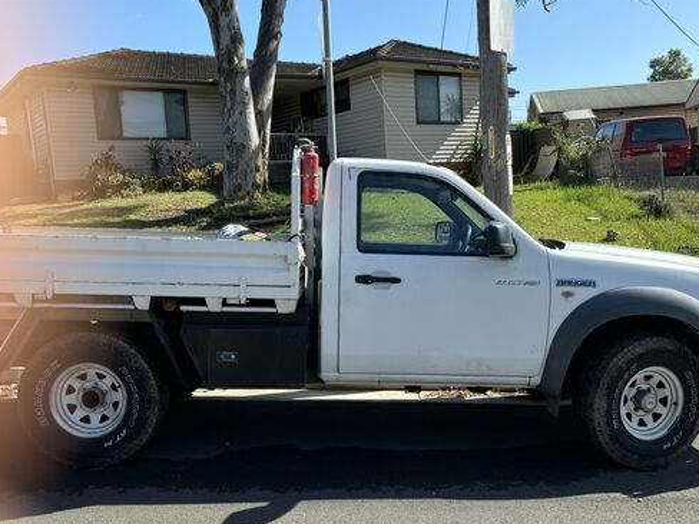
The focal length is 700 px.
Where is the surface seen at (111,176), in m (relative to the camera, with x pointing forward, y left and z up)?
(18.93, 6.36, 2.27)

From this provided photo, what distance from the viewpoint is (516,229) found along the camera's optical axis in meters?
4.51

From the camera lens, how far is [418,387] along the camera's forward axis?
4645mm

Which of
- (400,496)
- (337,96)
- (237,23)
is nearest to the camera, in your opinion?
(400,496)

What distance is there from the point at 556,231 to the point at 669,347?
7628mm

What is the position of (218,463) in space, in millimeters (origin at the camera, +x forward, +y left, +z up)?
(4668, 874, -1346)

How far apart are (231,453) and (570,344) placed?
241 cm

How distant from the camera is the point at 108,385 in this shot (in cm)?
455

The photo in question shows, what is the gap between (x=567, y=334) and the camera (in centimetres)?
436

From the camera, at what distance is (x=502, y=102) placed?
288 inches

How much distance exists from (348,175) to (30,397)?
8.07 feet

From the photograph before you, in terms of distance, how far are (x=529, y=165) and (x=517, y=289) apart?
18.3m

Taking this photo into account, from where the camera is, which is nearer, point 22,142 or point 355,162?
point 355,162

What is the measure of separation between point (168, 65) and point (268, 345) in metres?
19.5

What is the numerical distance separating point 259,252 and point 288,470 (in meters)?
1.43

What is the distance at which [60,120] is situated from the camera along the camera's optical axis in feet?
64.8

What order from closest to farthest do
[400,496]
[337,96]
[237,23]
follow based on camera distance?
[400,496] → [237,23] → [337,96]

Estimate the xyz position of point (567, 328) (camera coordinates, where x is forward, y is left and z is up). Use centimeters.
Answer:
(437, -139, -42)

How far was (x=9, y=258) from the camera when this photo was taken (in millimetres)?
4424

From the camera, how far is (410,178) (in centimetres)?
465

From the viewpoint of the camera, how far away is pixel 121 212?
1515 cm

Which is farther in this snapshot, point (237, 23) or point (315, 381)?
point (237, 23)

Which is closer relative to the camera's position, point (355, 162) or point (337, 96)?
point (355, 162)
